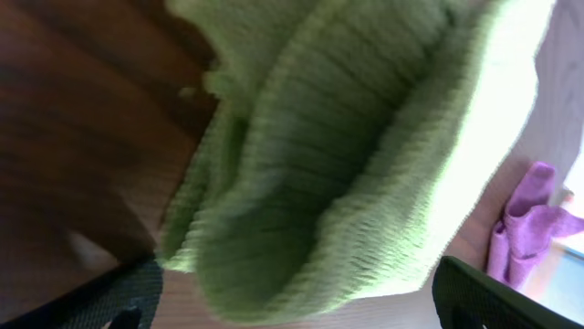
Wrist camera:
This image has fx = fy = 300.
[request] Identify whether the cloth @ (351, 152) is left or right of the gripper in the image. Tell me briefly.
[reply] That's right.
